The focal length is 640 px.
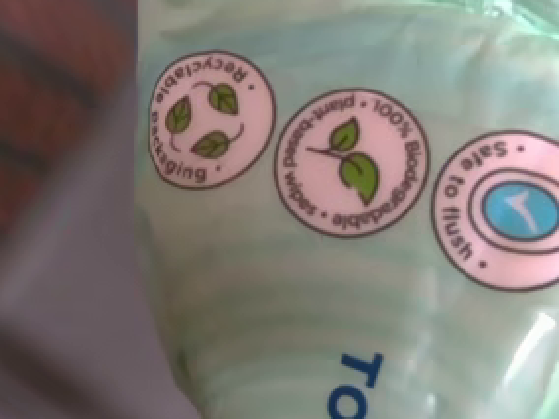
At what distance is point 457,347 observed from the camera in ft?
0.234

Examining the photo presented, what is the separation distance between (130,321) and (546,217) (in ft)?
0.873

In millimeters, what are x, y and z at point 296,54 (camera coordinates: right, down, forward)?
(3, -22, 93)

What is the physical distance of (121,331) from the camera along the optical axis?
0.314 metres

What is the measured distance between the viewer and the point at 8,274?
31.9 cm

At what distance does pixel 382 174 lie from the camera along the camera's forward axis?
0.264 feet

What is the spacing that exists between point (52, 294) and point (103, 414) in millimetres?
63

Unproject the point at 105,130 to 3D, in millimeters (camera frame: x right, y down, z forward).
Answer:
(-84, -38, 319)

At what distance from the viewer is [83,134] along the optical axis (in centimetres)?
31.6

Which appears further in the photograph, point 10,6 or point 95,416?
point 95,416

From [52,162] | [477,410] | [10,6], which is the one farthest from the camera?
[52,162]

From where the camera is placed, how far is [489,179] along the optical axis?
0.255ft

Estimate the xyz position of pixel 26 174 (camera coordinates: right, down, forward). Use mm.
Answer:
(-116, -16, 303)

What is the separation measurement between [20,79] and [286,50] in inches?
7.60

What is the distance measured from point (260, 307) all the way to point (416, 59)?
3.9 centimetres

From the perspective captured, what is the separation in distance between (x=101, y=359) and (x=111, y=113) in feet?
0.391

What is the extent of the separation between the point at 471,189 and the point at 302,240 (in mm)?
22

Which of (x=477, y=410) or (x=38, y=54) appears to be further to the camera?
(x=38, y=54)

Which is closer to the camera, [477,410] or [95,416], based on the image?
[477,410]

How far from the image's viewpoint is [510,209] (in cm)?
7.6

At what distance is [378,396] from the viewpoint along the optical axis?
7.0 centimetres

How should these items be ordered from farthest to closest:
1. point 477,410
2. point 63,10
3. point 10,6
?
1. point 63,10
2. point 10,6
3. point 477,410

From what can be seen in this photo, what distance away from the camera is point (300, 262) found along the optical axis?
0.078 metres
